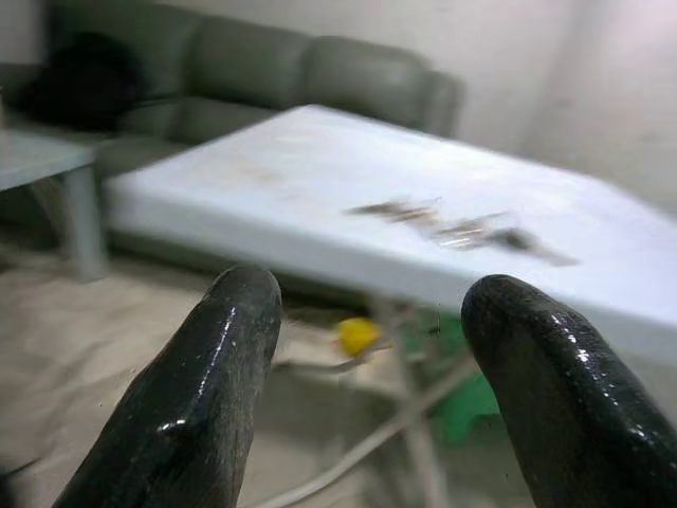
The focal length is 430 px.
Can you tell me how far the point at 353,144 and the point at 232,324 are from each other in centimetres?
74.5

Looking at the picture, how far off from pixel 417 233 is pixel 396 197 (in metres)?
0.102

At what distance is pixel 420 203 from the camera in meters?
0.519

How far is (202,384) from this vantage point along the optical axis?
59 mm

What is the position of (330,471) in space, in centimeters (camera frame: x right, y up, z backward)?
(-2.4, -43.2, -84.1)

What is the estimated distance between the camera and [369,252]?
1.318 ft

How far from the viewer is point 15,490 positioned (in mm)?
793

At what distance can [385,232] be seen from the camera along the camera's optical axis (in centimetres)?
41.7

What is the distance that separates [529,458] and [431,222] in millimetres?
402

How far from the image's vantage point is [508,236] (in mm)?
479

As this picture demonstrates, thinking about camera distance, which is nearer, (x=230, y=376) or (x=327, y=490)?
(x=230, y=376)

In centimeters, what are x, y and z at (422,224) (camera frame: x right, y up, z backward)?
(8.5, 3.0, -45.8)

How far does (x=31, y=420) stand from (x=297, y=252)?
0.886 meters

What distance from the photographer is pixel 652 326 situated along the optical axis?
39.8cm

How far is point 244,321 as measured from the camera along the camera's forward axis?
0.075m

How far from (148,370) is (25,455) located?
1067mm

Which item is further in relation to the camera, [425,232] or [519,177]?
[519,177]

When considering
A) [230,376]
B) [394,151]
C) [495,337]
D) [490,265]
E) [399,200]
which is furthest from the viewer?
[394,151]

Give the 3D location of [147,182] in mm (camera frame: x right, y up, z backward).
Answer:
(-191, 69, -417)

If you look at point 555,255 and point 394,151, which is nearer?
point 555,255

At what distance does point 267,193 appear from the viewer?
1.453 feet

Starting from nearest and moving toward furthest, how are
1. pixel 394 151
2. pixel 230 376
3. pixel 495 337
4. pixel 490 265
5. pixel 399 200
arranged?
pixel 230 376 → pixel 495 337 → pixel 490 265 → pixel 399 200 → pixel 394 151
